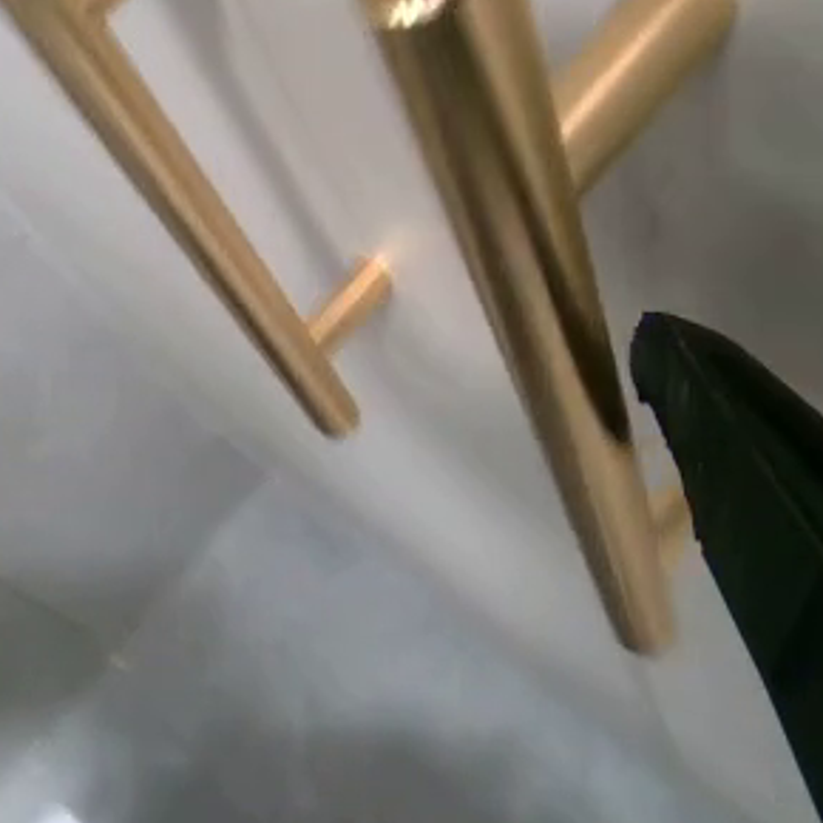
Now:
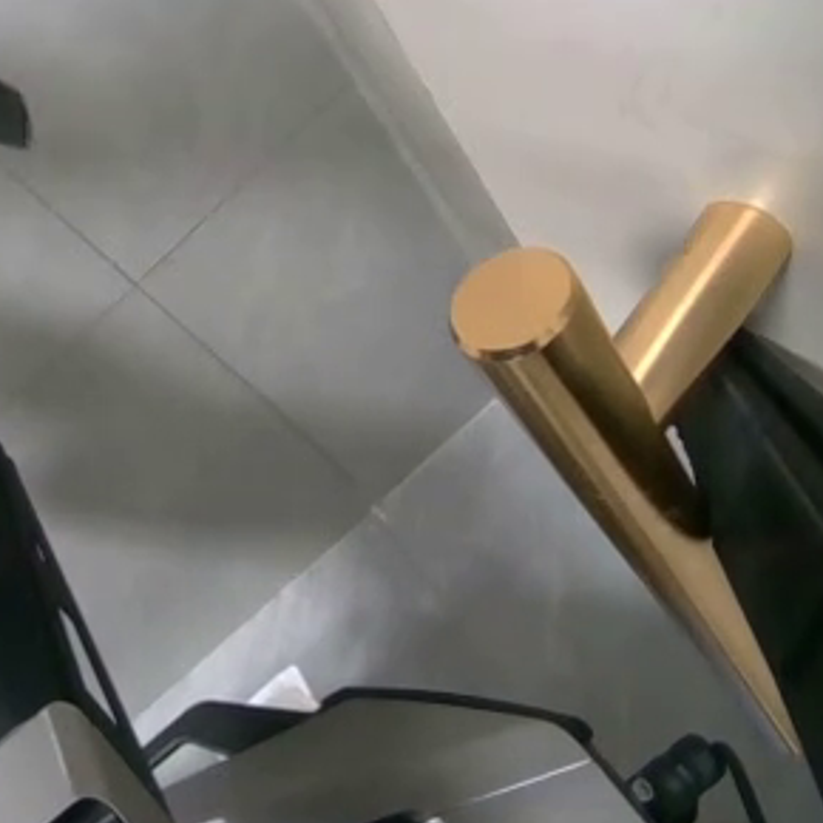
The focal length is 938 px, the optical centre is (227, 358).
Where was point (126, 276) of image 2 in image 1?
out of view
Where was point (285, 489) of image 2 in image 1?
[13, 655]
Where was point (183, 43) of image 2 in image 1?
out of view
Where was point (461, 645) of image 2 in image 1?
[210, 798]
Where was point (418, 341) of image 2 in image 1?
[138, 485]
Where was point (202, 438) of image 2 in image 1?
out of view
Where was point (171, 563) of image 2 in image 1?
out of view
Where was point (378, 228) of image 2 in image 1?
[80, 379]
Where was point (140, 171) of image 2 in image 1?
out of view
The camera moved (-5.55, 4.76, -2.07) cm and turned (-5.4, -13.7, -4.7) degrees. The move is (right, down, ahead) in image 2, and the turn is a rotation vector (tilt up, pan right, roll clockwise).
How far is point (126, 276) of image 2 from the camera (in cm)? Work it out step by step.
Match in image 1: out of view, so can't triangulate
Depth ≈ 66.9 cm
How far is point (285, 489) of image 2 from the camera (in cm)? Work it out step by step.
Match in image 1: (13, 655)
Lens distortion: small
With the camera's turn undone = (13, 655) rotated by (5.4, 13.7, 4.7) degrees = (224, 545)
Shift in x = 224 − 285 = -61 px
Pixels from centre = 224 − 227 = -3 px
Depth = (focal length × move right − pixels from centre × move ahead) ÷ shift = (938 × (-5.55) − (-3) × (-2.07)) ÷ (-61) = (-5205.9 − 6.21) ÷ (-61) = -5212.11 ÷ (-61) = 85.4 cm
